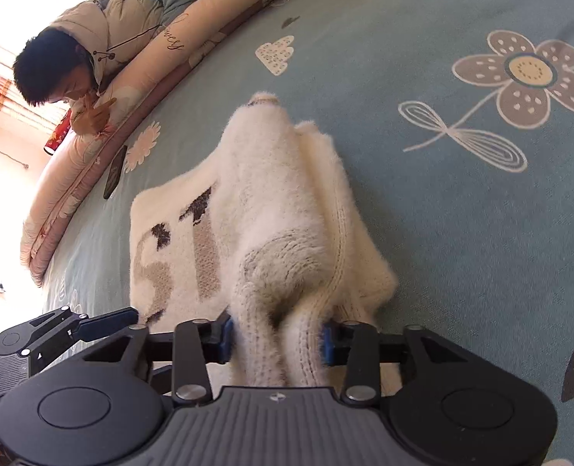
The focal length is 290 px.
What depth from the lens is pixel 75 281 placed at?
1.988 feet

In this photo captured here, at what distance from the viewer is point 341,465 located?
0.036 m

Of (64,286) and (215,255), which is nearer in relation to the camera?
(215,255)

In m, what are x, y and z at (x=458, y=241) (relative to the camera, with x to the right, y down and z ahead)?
(0.118, 0.005, 0.174)

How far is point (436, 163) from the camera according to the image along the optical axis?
0.659 feet

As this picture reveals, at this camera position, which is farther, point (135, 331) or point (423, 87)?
point (423, 87)

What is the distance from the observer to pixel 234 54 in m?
0.506

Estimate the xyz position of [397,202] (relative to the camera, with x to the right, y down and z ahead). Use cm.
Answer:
(8.5, -2.4, 21.0)

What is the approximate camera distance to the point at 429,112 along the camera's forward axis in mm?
218

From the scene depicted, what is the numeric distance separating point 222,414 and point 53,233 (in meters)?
1.220

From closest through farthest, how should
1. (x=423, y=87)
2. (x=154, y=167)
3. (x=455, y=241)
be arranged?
(x=455, y=241), (x=423, y=87), (x=154, y=167)

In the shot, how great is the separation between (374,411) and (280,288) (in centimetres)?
7.2

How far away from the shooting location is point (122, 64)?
0.631m

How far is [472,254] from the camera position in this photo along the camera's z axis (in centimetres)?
16.5

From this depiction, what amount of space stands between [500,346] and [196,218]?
0.720 feet

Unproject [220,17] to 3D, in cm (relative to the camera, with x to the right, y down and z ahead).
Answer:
(-15.3, -51.4, 53.2)

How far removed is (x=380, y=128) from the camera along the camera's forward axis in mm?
243

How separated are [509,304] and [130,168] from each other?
70.8 cm

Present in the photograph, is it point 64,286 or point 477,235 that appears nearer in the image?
point 477,235

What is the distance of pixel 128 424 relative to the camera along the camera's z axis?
0.040 meters

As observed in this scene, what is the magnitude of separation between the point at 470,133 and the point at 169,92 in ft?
2.356

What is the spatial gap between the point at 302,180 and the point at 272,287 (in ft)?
0.194

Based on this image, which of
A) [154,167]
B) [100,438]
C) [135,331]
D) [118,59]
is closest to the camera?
[100,438]
